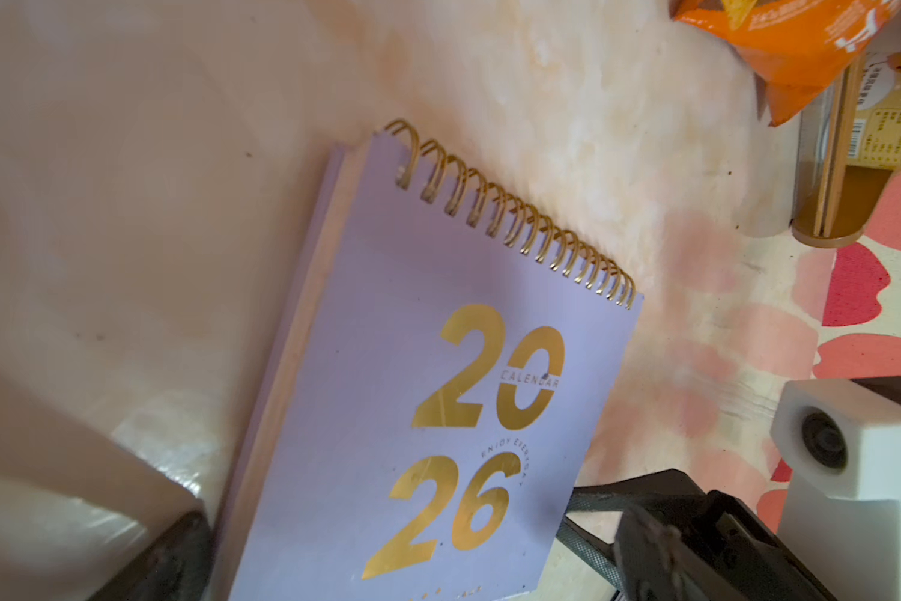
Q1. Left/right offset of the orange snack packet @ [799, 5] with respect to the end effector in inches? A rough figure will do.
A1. right 6

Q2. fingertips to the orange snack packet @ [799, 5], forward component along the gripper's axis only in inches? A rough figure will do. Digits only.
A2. 5

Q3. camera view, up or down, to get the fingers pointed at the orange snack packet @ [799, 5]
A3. up

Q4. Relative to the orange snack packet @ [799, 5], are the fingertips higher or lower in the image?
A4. lower

